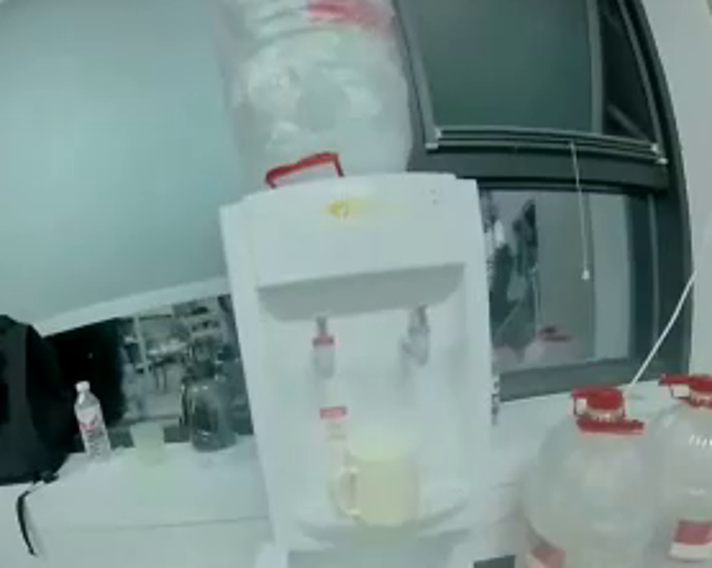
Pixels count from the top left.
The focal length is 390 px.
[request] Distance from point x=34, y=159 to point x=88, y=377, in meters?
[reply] 0.731
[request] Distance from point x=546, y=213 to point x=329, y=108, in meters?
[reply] 1.053
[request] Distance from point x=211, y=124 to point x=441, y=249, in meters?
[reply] 0.902
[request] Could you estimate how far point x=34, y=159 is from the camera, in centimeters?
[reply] 100.2
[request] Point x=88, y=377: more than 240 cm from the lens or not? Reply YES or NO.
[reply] NO
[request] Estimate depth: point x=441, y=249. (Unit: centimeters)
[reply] 46.5
